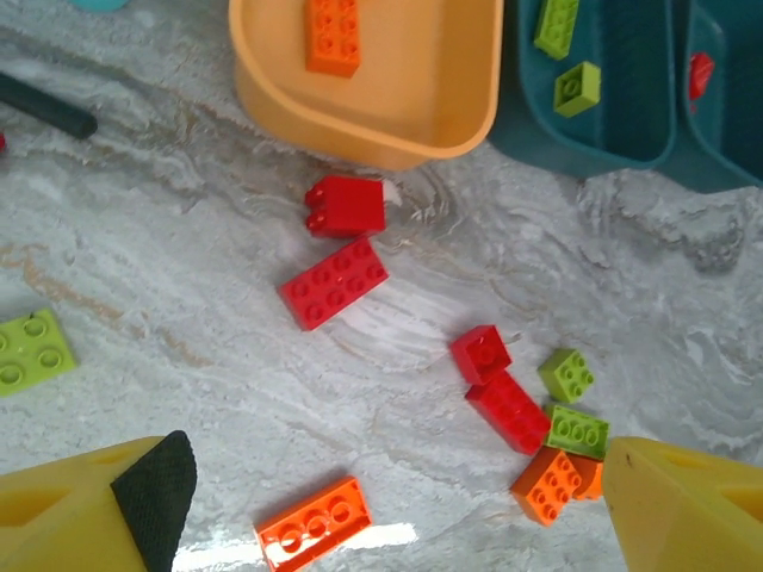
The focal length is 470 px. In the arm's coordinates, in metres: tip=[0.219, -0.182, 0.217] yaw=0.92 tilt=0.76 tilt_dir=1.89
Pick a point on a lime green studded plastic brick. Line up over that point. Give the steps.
Lime green studded plastic brick: at (36, 354)
Spot straight below the gripper: (231, 396)
Error right in the image ~ -0.092 m
Error up in the image ~ 0.024 m
Image right, in the arm's axes = (cos(yaw), sin(yaw)) = (cos(0.92), sin(0.92)) = (0.606, 0.796)
Image up, in the arm's axes = (-sin(yaw), cos(yaw)) = (-0.796, 0.606)
Move = error right * image right + error up * image up = -0.092 * (0.606, 0.796) + 0.024 * (-0.796, 0.606) = (-0.075, -0.059) m
Goal = tip + move = (0.219, -0.182) + (-0.075, -0.059) = (0.144, -0.241) m
Distance to move = sqrt((-0.075)**2 + (-0.059)**2) = 0.095 m
Lined up before the move (within 0.02 m)? 0.095 >= 0.02, so no
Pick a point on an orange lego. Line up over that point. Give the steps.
Orange lego: at (314, 527)
Spot straight below the gripper: (231, 396)
Error right in the image ~ 0.051 m
Error up in the image ~ -0.078 m
Image right, in the arm's axes = (cos(yaw), sin(yaw)) = (cos(0.92), sin(0.92)) = (0.606, 0.796)
Image up, in the arm's axes = (-sin(yaw), cos(yaw)) = (-0.796, 0.606)
Move = error right * image right + error up * image up = 0.051 * (0.606, 0.796) + (-0.078) * (-0.796, 0.606) = (0.093, -0.007) m
Goal = tip + move = (0.219, -0.182) + (0.093, -0.007) = (0.312, -0.189) m
Distance to move = sqrt(0.093**2 + (-0.007)**2) = 0.093 m
Lined up before the move (within 0.02 m)? 0.093 >= 0.02, so no
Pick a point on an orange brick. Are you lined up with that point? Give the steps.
Orange brick: at (550, 479)
Spot straight below the gripper: (231, 396)
Error right in the image ~ 0.223 m
Error up in the image ~ -0.065 m
Image right, in the arm's axes = (cos(yaw), sin(yaw)) = (cos(0.92), sin(0.92)) = (0.606, 0.796)
Image up, in the arm's axes = (-sin(yaw), cos(yaw)) = (-0.796, 0.606)
Move = error right * image right + error up * image up = 0.223 * (0.606, 0.796) + (-0.065) * (-0.796, 0.606) = (0.187, 0.138) m
Goal = tip + move = (0.219, -0.182) + (0.187, 0.138) = (0.406, -0.044) m
Distance to move = sqrt(0.187**2 + 0.138**2) = 0.232 m
Lined up (within 0.02 m)? 0.232 >= 0.02, so no
